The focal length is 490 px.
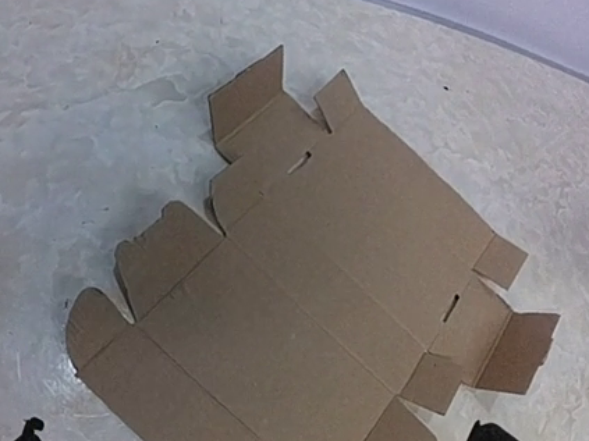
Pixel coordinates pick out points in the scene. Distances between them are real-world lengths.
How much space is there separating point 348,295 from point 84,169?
21.7 centimetres

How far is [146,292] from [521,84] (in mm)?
571

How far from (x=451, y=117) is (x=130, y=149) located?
0.344 m

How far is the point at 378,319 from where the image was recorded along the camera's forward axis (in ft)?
1.216

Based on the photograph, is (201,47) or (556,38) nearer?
(201,47)

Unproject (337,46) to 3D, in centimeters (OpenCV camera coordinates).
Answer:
(4.7, -18.1, 49.1)

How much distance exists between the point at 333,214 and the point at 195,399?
182 millimetres

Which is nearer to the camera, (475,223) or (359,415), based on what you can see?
(359,415)

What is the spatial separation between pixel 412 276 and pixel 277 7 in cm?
30.5

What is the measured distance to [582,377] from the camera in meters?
0.437

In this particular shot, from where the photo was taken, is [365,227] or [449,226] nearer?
[365,227]

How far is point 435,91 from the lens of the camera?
1.720 feet

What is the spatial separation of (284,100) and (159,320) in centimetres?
21.5

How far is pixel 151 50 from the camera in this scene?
0.399 m

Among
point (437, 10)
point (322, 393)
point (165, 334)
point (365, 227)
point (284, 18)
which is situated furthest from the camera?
point (437, 10)

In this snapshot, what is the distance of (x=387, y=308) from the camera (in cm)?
37.9

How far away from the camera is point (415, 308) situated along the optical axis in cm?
38.9

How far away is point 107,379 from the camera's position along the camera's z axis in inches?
10.92

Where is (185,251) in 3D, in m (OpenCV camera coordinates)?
(-0.073, 0.021, 0.328)

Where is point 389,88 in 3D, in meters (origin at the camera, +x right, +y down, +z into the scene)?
(0.099, -0.136, 0.493)

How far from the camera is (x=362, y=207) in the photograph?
0.410 m

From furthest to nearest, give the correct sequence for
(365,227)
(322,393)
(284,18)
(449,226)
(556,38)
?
(556,38) > (284,18) > (449,226) > (365,227) > (322,393)

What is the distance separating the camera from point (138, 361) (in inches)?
11.42
